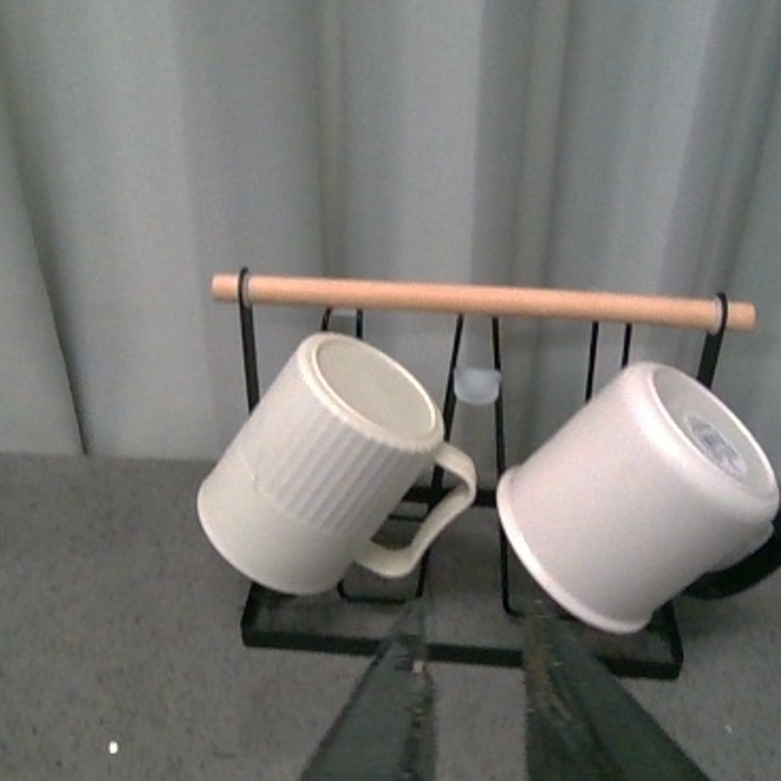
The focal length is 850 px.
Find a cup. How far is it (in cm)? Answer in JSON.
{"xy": [340, 436], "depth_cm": 34.7}
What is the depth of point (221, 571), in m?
0.49
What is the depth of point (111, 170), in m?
0.48
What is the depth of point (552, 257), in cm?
54.0
